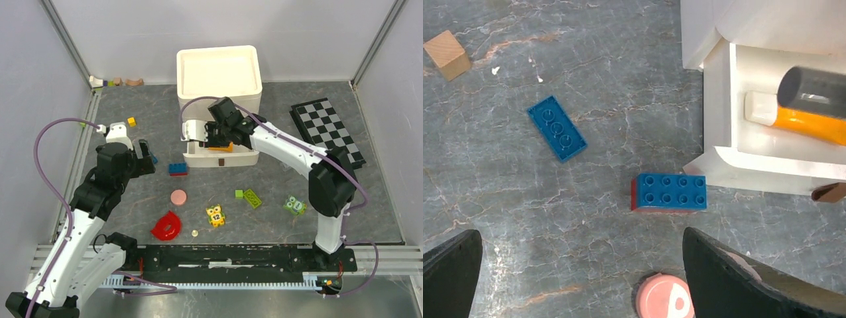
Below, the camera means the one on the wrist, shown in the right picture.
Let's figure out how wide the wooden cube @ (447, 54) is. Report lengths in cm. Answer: Roughly 3.0 cm
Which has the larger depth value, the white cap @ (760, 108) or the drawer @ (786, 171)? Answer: The white cap
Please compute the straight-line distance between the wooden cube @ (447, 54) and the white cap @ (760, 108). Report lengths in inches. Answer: Roughly 12.5 in
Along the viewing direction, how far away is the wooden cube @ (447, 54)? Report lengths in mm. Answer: Roughly 334 mm
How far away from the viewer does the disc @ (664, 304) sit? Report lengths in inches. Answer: Roughly 12.9 in
